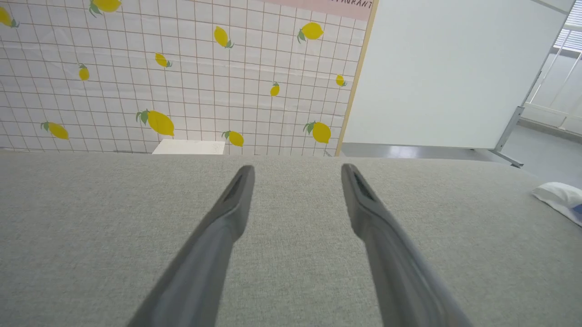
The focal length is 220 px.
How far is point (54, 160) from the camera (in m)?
0.282
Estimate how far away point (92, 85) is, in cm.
68.3
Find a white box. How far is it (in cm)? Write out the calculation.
Location: (188, 147)
Edges: (157, 146), (224, 146)
Span in pixels = 224 − 157 = 67 px
True span ≈ 23.2 cm
Depth = focal length × true span ÷ span in pixels = 220 × 23.2 ÷ 67 = 76.2 cm
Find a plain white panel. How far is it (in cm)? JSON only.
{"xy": [445, 68], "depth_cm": 104.0}
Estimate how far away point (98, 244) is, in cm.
18.0
